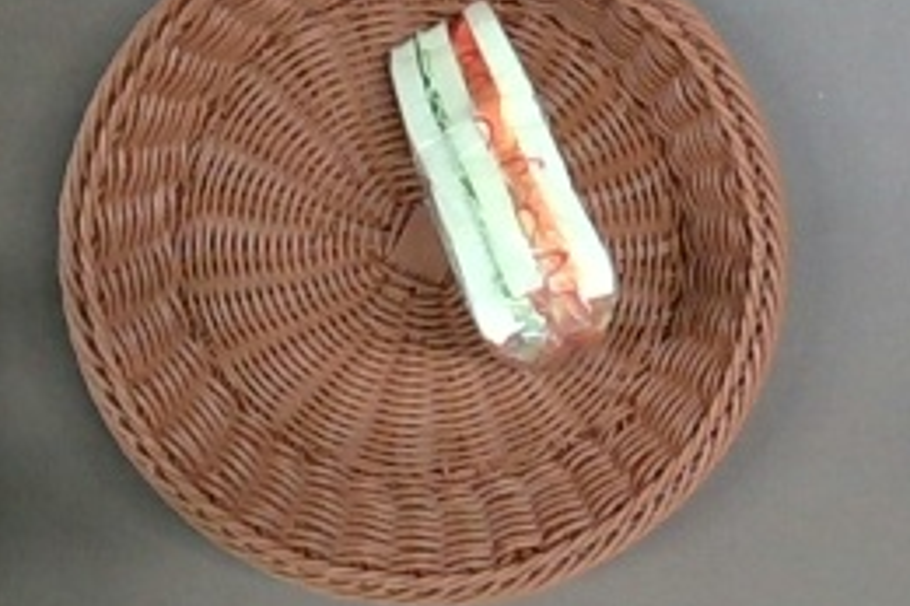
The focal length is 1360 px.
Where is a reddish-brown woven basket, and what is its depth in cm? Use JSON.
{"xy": [285, 362], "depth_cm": 59.2}
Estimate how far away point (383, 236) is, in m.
0.58
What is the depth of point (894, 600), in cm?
63.4
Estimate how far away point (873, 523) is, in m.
0.63
